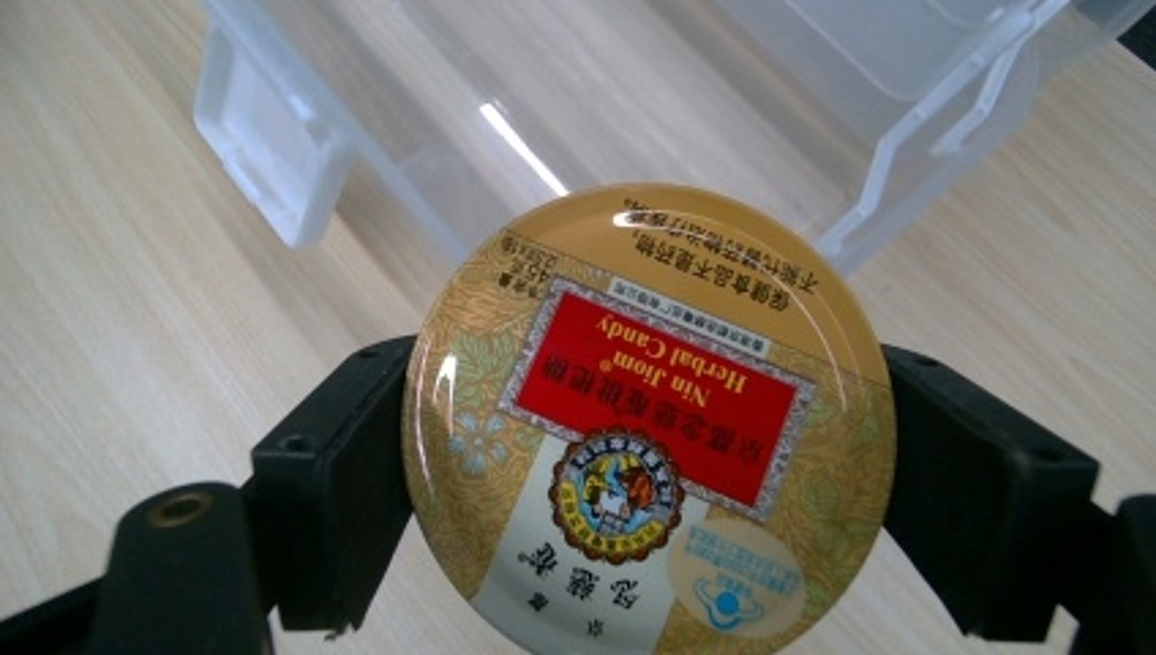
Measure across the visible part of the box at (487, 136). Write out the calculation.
Actual span ≈ 26.9 cm
Opposite edges: (205, 136), (1004, 136)
Apparent span = 1004 − 205 = 799 px
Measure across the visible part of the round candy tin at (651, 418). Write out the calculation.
Actual span ≈ 6.6 cm
Opposite edges: (407, 418), (892, 418)
Apparent span = 892 − 407 = 485 px
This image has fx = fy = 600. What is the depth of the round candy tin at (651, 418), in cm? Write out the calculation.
Depth = focal length × actual span ÷ apparent span = 600 × 6.6 ÷ 485 = 8.2 cm
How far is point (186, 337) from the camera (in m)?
0.245
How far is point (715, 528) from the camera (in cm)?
7.7
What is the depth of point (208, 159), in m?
0.268
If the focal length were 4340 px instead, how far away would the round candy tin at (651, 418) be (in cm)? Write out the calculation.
Depth = focal length × actual span ÷ apparent span = 4340 × 6.6 ÷ 485 = 59.1 cm
